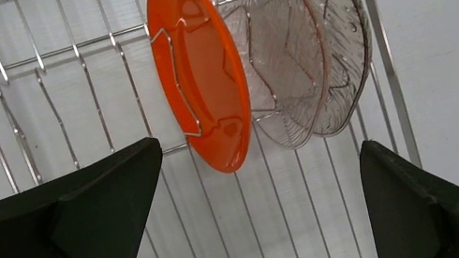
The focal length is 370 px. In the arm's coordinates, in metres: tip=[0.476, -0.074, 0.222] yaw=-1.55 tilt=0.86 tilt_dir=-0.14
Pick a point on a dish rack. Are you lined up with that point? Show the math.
Dish rack: pixel (264, 244)
Going straight down, the gripper lands at: (240, 129)
Error right in the picture ≈ 0.037 m
Error up in the picture ≈ -0.131 m
Picture right, in the arm's axes = (cos(yaw), sin(yaw)) = (cos(-1.55), sin(-1.55)) = (0.021, -1.000)
Picture up, in the arm's axes = (-sin(yaw), cos(yaw)) = (1.000, 0.021)
Move = error right × picture right + error up × picture up = 0.037 × (0.021, -1.000) + (-0.131) × (1.000, 0.021) = (-0.130, -0.040) m
Goal = tip + move = (0.476, -0.074) + (-0.130, -0.040) = (0.346, -0.114) m
Length of the move = √((-0.130)² + (-0.040)²) = 0.136 m
Lined up (within 0.02 m)? 0.136 ≥ 0.02, so no
